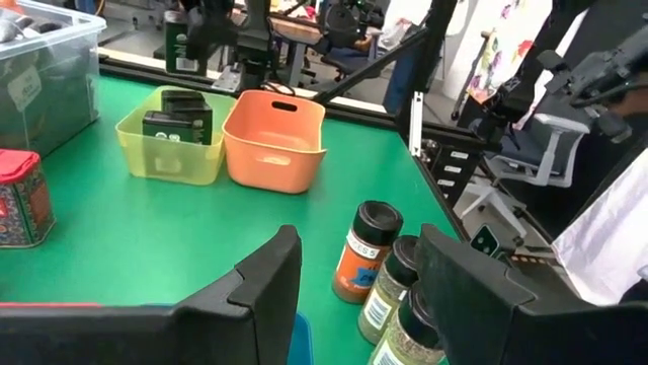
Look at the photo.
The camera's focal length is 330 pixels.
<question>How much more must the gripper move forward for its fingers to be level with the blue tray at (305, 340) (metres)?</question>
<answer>0.085 m in the pointing direction.</answer>
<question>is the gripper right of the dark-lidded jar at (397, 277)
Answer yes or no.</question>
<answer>No</answer>
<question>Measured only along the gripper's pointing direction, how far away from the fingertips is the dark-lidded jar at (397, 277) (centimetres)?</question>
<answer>Around 13.0 cm forward.</answer>
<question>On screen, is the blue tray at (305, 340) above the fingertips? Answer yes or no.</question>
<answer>No.</answer>
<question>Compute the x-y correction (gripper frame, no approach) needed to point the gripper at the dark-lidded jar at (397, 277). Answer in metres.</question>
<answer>Go 0.047 m right and 0.106 m down.</answer>
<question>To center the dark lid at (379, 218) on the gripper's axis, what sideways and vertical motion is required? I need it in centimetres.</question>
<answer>In gripper coordinates, pointing the fingers straight at the dark lid at (379, 218) calls for a shift of 3.7 cm right and 7.6 cm down.</answer>
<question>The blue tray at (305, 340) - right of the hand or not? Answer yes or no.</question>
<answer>No</answer>
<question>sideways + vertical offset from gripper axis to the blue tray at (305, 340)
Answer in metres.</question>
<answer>The gripper should go 0.026 m left and 0.127 m down.</answer>
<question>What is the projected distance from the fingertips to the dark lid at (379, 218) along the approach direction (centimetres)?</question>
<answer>Looks like 17.9 cm.</answer>
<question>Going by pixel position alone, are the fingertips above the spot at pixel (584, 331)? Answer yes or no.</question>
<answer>Yes.</answer>
